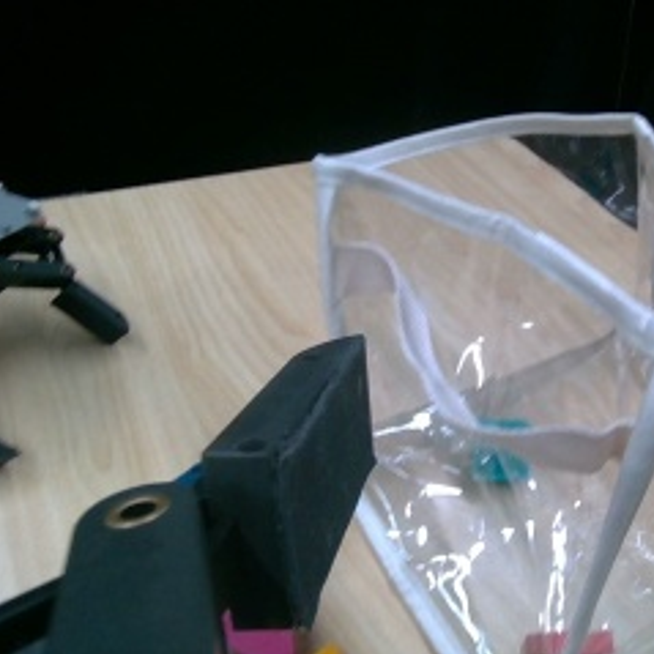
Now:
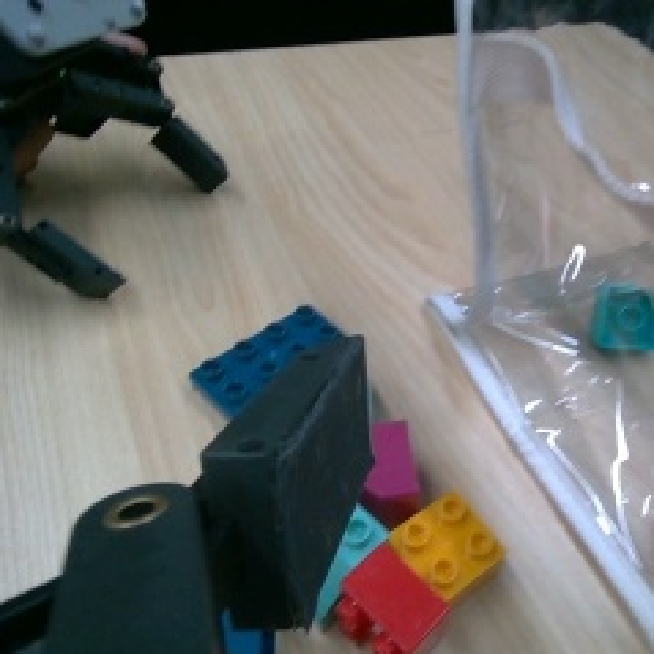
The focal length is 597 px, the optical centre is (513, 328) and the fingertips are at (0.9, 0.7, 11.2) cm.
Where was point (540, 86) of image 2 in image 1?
[392, 286]
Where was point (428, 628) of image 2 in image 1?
out of view
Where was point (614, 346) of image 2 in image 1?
[484, 478]
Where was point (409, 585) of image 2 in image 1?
out of view
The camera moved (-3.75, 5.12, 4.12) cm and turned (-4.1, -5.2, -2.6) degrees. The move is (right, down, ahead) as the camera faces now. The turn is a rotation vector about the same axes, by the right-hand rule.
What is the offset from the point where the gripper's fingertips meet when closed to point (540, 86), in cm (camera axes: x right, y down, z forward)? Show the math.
In image 1: (392, 286)
Lens distortion: small
Corrected for the turn = (392, 286) rotated by (4.1, 5.2, 2.6) degrees = (450, 239)
Parallax in y = 239 - 86 = 153 px
Pixels from centre = 239 - 328 = -89 px
Depth = (focal length · move down - pixels from centre · move ahead) / parallax = (597 · 5.12 - (-89) · 4.12) / 153 = (3056.64 - (-366.68)) / 153 = 3423.32 / 153 = 22.4 cm
Right of the camera = (x - centre x) · depth / focal length = (540 - 513) · 22.4 / 597 = 1.0 cm
Down from the camera = (y - centre y) · depth / focal length = (86 - 328) · 22.4 / 597 = -9.1 cm
From the fingertips = (right, down, depth) - fingertips = (1.0, -9.1, 22.4) - (0.9, 0.7, 11.2) = (0.1, -9.8, 11.2) cm
If I closed now, would that point be between the fingertips? no
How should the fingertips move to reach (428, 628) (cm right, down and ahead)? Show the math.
In image 1: out of view, so can't triangulate
Estimated depth ≈ 18.1 cm
Right of the camera = (x - centre x) · depth / focal length = (428 - 513) · 18.1 / 597 = -2.6 cm
Down from the camera = (y - centre y) · depth / focal length = (628 - 328) · 18.1 / 597 = 9.1 cm
From the fingertips = (right, down, depth) - fingertips = (-2.6, 9.1, 18.1) - (0.9, 0.7, 11.2) = (-3.5, 8.4, 6.9) cm
If I closed now, would that point be between the fingertips? no
